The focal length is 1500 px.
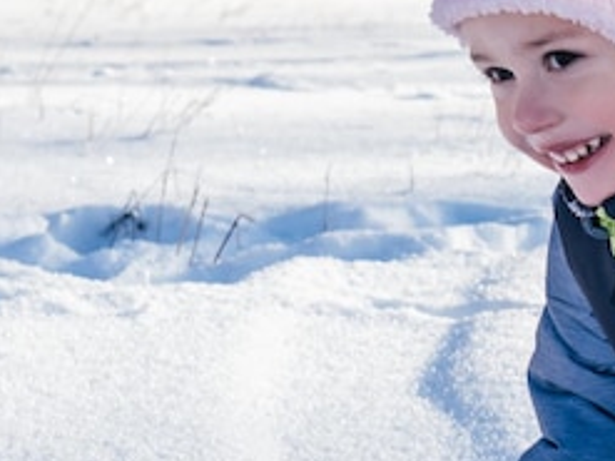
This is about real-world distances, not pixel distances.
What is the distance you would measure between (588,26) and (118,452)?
832 millimetres

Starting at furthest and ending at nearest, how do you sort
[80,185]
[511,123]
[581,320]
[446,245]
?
[80,185], [446,245], [581,320], [511,123]

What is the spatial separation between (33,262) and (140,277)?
0.29 m

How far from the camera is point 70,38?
23.5ft

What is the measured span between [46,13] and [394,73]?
262 cm

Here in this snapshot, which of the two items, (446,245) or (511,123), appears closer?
(511,123)

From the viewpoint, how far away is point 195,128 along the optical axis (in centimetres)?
476

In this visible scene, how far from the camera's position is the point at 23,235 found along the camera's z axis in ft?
11.4

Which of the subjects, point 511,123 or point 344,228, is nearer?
point 511,123

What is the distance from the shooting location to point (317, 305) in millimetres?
2841

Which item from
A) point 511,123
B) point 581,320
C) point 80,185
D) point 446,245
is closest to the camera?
point 511,123

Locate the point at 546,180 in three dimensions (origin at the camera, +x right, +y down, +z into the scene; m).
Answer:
(0.64, -0.13, 3.97)

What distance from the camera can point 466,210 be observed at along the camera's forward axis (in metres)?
3.64

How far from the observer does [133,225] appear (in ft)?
11.6

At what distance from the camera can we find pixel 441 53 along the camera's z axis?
7074 millimetres

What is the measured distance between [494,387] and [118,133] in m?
2.61

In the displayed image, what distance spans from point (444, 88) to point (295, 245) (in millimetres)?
2566

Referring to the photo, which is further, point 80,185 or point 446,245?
point 80,185

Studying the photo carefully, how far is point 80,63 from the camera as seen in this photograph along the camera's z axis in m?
6.35

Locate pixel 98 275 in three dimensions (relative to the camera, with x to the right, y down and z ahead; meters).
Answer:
(-0.43, 0.09, 3.20)

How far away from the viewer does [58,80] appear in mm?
5741

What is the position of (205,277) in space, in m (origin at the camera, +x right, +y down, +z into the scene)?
(-0.21, 0.10, 3.18)

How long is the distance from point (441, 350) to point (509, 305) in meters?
0.33
